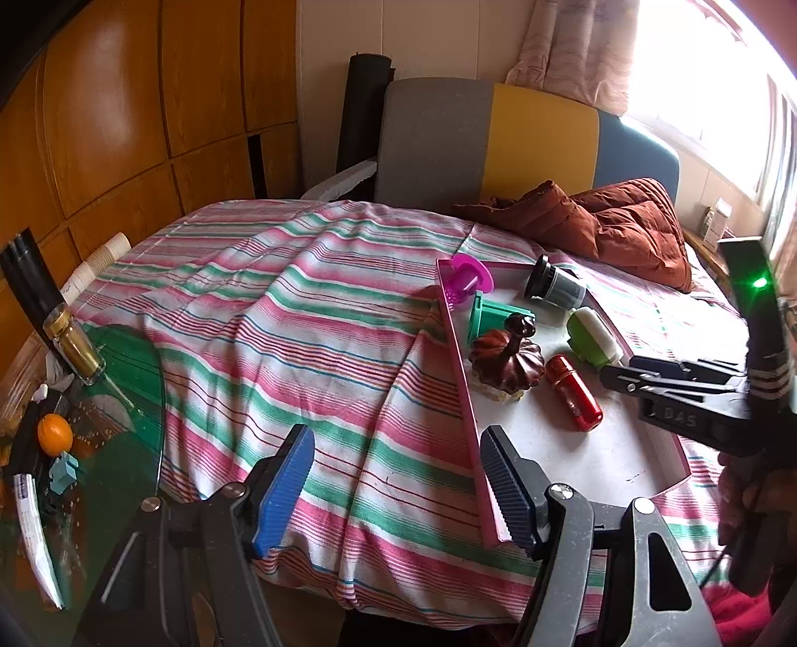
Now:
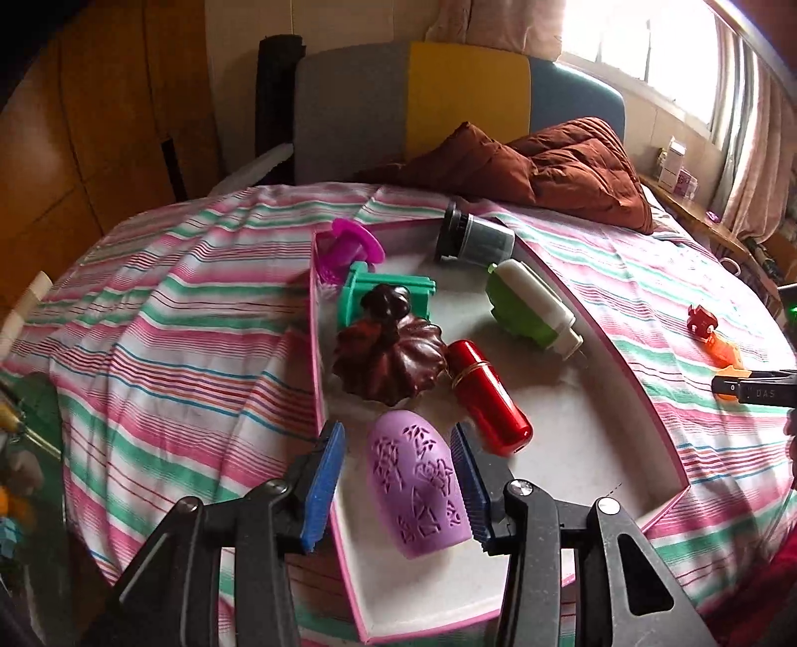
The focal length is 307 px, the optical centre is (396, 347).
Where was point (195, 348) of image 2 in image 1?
[329, 333]
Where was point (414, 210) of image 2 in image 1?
[504, 252]
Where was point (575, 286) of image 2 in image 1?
[623, 332]
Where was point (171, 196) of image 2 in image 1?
[251, 188]
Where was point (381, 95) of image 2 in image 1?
[464, 131]
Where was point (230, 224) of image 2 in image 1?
[341, 232]
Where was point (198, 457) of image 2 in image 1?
[346, 417]
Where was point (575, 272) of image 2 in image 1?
[624, 321]
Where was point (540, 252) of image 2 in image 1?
[601, 302]
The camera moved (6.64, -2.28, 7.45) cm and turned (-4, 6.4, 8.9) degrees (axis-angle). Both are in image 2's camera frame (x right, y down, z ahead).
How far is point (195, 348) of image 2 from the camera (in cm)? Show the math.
In image 1: (329, 333)
Lens distortion: too large to triangulate
Depth by eye ≈ 21.7 cm
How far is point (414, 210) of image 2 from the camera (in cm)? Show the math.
In image 1: (504, 252)
Lens distortion: too large to triangulate
Depth by eye ≈ 35.9 cm
